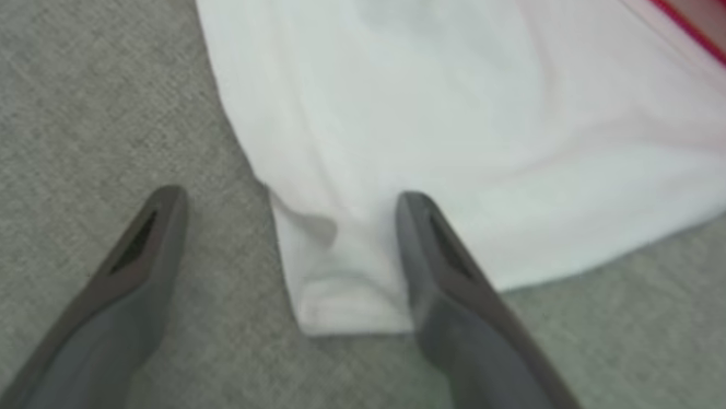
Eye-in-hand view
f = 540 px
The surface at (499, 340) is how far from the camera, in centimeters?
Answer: about 8 centimeters
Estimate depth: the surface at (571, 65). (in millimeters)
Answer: about 121 millimeters
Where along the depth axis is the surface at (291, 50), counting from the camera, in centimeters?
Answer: about 11 centimeters
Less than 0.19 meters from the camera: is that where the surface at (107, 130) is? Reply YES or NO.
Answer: YES
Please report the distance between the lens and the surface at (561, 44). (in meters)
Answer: about 0.12 meters
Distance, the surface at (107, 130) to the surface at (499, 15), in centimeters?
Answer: about 8 centimeters
